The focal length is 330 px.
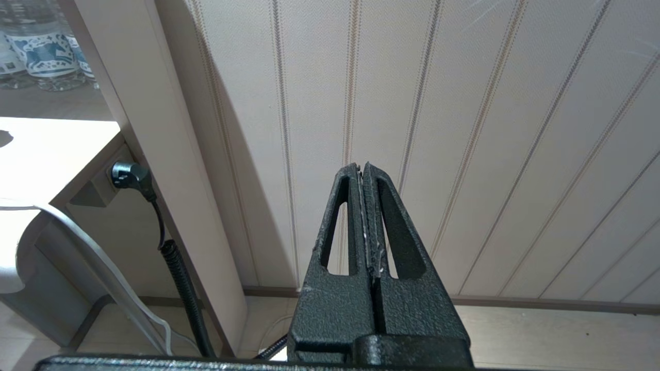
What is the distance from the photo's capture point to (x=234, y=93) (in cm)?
60.8

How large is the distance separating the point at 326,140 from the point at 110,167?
379 mm

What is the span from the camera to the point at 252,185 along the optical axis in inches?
29.66

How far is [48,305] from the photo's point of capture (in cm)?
84.6

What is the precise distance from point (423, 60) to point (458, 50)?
58mm

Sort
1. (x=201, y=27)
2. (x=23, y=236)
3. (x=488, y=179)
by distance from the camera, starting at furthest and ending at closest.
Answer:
(x=488, y=179)
(x=201, y=27)
(x=23, y=236)

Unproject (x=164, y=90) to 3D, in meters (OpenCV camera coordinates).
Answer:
(-0.258, -0.148, 0.508)

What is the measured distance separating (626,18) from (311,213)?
67.4 cm

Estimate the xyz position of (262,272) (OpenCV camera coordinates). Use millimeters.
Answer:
(-203, 254, 971)

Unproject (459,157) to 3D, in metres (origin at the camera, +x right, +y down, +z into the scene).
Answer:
(0.265, -0.059, 0.683)

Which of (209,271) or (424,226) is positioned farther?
(424,226)

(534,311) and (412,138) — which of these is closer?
(412,138)

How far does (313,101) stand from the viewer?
61.4 centimetres

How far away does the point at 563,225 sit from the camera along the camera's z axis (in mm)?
804

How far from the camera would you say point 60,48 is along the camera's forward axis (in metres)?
0.446

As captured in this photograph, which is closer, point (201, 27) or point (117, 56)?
point (117, 56)

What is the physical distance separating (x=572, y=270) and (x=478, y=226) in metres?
0.359

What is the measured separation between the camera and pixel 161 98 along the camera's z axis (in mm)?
496

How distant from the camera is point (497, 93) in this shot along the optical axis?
593 millimetres

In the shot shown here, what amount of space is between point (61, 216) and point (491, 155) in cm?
70.0

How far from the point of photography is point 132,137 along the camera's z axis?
425 millimetres

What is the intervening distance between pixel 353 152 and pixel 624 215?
2.238 ft

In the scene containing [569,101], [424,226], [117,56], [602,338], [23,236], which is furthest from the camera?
[602,338]
